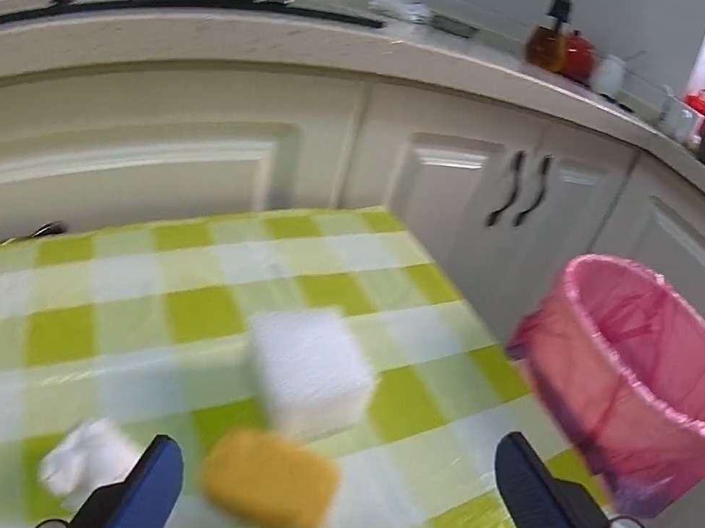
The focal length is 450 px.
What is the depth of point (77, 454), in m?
0.188
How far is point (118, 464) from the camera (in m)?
0.191
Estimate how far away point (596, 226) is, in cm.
77.0
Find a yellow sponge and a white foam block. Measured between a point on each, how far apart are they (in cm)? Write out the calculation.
Yellow sponge: at (270, 482), depth ≈ 21.6 cm
White foam block: at (319, 381), depth ≈ 24.5 cm
Difference across the image ≈ 5.4 cm
Depth difference = 24.5 − 21.6 = 2.9 cm
Total distance = √(difference across the image² + depth difference²) = √(5.4² + 2.9²) = 6.1 cm
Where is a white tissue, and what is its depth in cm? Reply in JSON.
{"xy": [93, 455], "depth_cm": 19.0}
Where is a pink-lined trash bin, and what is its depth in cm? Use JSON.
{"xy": [653, 361], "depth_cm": 43.9}
